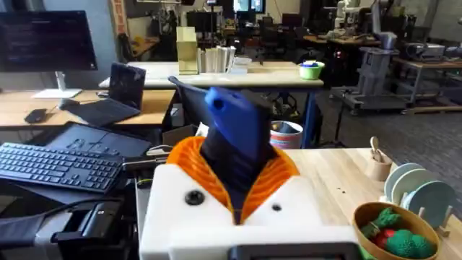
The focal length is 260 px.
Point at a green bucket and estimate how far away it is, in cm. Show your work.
Pixel: (310, 72)
Opposite edges: (299, 70), (321, 70)
Span in the image = 321 − 299 = 22 px
Physical span ≈ 17.7 cm
Distance from the camera = focal length × physical span / span in the image = 260 × 17.7 / 22 = 209.2 cm
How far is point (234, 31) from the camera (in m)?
5.269
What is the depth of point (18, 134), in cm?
157.0
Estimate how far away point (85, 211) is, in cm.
35.7
